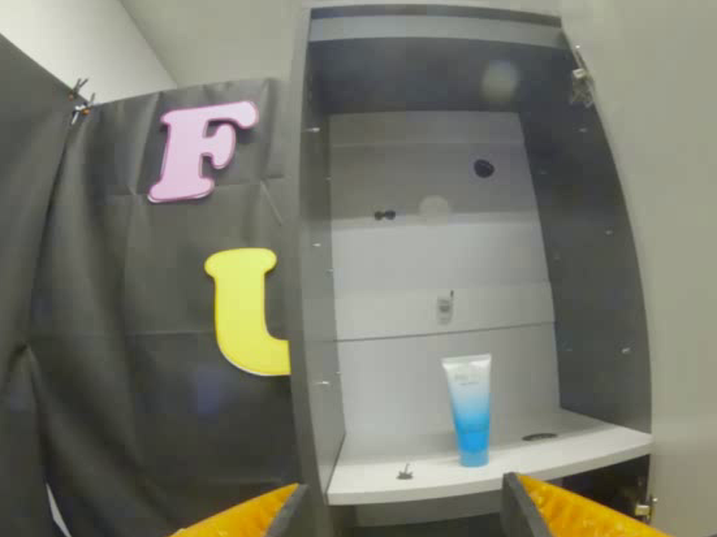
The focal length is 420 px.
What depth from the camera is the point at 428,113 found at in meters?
0.789

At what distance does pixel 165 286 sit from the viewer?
3.101 ft

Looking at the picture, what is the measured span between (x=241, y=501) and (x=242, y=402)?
11.26 inches

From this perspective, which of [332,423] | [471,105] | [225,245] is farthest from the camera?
[225,245]

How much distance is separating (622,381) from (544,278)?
290 millimetres

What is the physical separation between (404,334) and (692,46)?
61.6 cm

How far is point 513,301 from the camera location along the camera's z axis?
67.9 cm

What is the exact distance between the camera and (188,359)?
0.889 metres

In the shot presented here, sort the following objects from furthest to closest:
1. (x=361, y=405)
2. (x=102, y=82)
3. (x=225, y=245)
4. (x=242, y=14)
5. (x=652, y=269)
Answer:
(x=242, y=14)
(x=102, y=82)
(x=225, y=245)
(x=361, y=405)
(x=652, y=269)

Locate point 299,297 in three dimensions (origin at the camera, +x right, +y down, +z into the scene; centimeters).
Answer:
(-5.4, 3.0, 37.8)

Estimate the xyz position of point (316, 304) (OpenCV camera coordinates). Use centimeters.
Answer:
(-4.8, 4.7, 47.0)

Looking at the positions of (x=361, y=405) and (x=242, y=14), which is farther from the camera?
(x=242, y=14)

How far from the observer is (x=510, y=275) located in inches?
27.23

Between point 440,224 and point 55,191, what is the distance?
1.115m

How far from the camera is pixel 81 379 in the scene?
0.848 metres

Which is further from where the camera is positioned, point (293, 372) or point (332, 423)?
point (332, 423)

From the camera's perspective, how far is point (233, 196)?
40.47 inches

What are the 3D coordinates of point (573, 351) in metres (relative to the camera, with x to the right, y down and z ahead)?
(0.343, 0.152, 0.591)

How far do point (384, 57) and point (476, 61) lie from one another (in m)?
0.148

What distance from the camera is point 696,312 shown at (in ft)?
0.952

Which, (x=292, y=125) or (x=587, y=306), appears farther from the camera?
(x=587, y=306)

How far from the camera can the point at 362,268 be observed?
707 millimetres

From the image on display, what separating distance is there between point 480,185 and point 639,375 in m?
0.484
